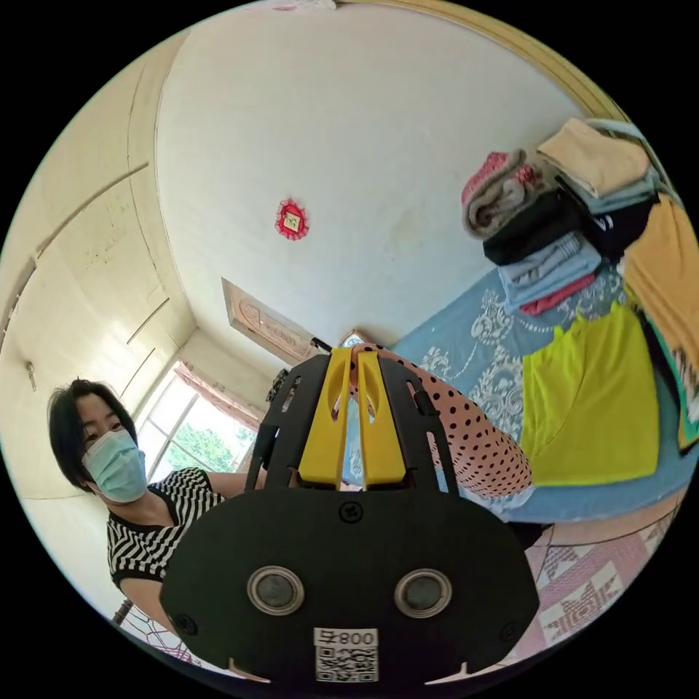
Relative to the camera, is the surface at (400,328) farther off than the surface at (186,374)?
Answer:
no
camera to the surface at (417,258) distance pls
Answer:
The camera is 799 millimetres from the surface at (417,258).
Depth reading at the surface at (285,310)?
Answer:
Around 1519 millimetres.
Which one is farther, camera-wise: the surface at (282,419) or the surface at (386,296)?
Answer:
The surface at (386,296) is further away.
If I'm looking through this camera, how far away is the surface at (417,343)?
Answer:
995 millimetres or so.
